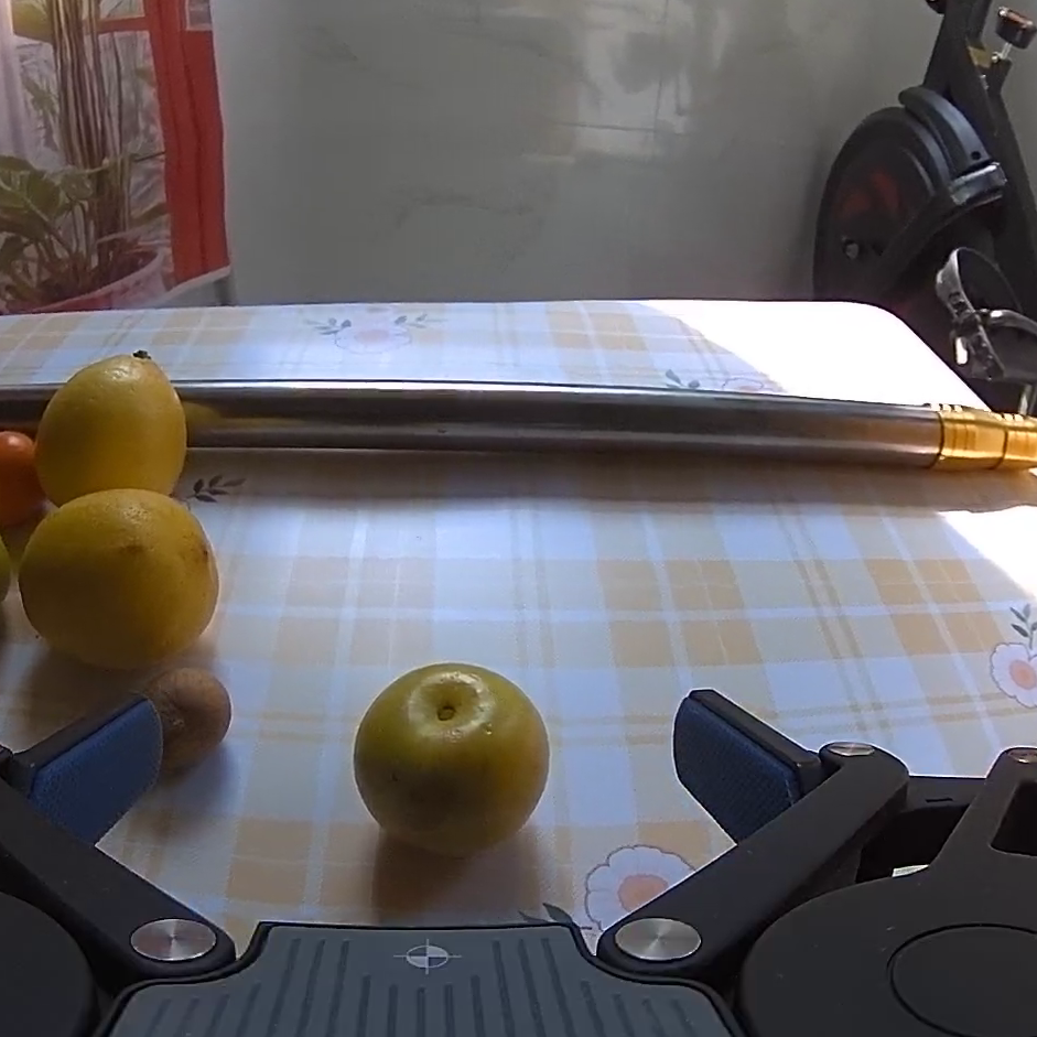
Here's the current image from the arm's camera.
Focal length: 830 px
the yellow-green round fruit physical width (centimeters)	4.6
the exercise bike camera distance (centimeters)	81.8
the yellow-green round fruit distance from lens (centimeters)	17.8
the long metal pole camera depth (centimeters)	31.5
